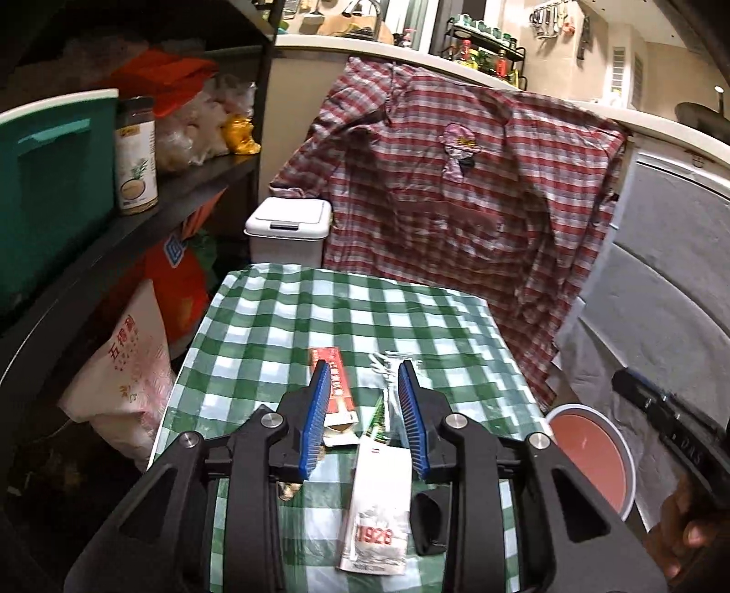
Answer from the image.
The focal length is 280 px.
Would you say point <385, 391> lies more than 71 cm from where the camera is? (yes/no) no
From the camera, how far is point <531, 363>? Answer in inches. 25.6 in
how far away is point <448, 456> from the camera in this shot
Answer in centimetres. 6.6 cm
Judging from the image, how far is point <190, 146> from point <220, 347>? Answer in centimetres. 38.5 cm
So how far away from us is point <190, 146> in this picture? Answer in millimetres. 397 mm
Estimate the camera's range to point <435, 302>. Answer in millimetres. 486 mm
